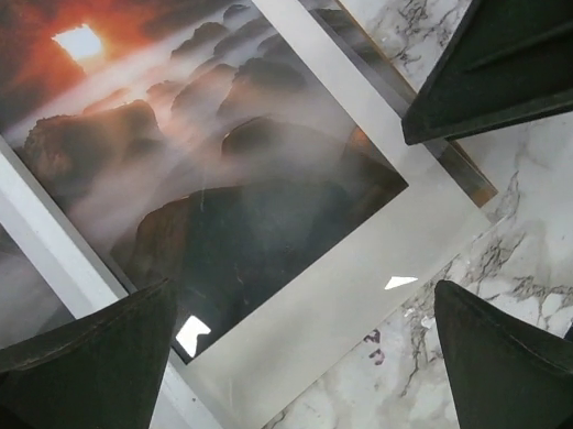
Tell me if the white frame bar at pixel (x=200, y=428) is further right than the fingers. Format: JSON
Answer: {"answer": false}
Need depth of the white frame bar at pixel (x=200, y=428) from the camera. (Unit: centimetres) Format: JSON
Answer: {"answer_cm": 22.1}
